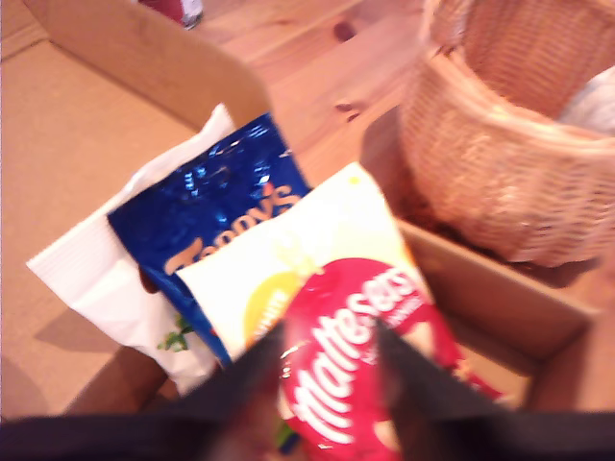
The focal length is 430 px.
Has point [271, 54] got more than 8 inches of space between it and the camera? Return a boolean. true
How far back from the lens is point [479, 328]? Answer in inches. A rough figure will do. 11 inches
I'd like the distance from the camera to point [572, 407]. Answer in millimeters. 207 millimeters
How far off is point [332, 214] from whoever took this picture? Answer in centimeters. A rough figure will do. 25 centimeters
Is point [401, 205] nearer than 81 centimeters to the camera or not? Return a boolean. true
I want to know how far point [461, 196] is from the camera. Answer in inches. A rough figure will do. 11 inches
